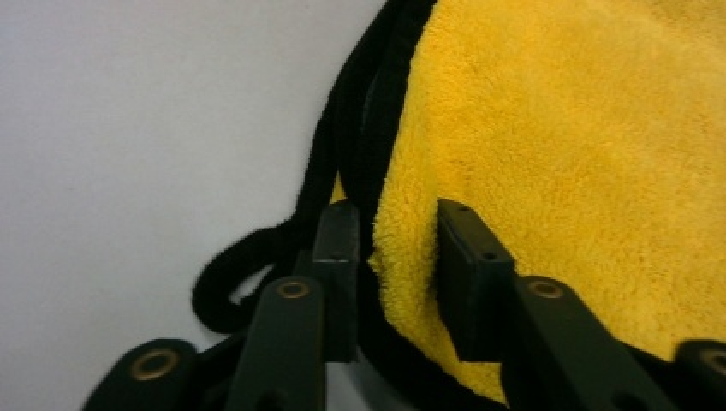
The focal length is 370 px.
### Would pixel x=95, y=305 be farther from the viewpoint than pixel x=702, y=211? (Y/N)
N

### depth from camera for pixel x=497, y=139
Estimated at 13.5 cm.

### Estimate the distance that separates pixel x=702, y=211 and pixel x=497, y=139.
8.5 cm

### Find the distance between pixel x=315, y=132 and the camera.
Depth: 13.8 cm.

### Find the depth of pixel x=475, y=107.
Around 13.6 cm.

### How far is pixel x=31, y=266 from me, looking through this camera?
Pixel x=31, y=266 sits about 12.0 cm away.

### Determine the distance from pixel x=95, y=305 to pixel x=519, y=96.
Estimated: 16.7 cm.

